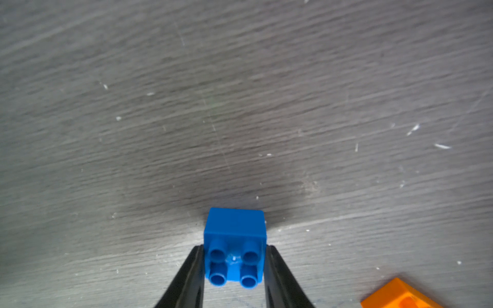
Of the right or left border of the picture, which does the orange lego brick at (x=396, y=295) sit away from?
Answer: Left.
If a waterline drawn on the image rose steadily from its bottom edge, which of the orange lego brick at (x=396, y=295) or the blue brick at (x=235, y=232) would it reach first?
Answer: The orange lego brick.
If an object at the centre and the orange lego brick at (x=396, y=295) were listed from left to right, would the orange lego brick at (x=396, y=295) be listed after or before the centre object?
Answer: After.
